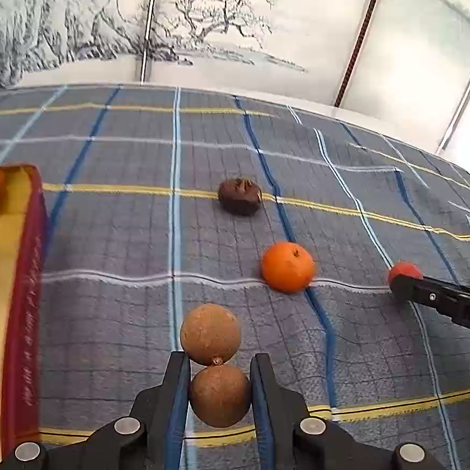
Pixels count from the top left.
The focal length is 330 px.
is the dark brown fruit thinner than 0.016 m across
Return a boolean. False
Please compare the dark brown fruit and the painted screen and say which is nearer to the camera. The dark brown fruit
how far is it the painted screen @ (168, 9) to the dark brown fruit @ (239, 195)
(in m) About 0.556 m
